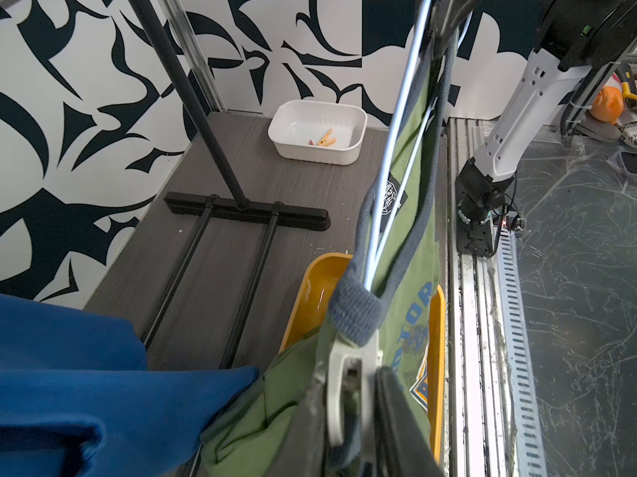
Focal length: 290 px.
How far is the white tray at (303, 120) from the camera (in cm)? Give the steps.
Physical size: about 24.8 cm
Edges: (269, 126), (362, 136)
Apparent size = sqrt((362 - 269)^2 + (136 - 126)^2) = 94 px
Distance from the camera = focal length * physical size / apparent size = 290 * 24.8 / 94 = 76.5 cm
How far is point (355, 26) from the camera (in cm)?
67.8
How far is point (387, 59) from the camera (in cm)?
72.9
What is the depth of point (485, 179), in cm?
52.6
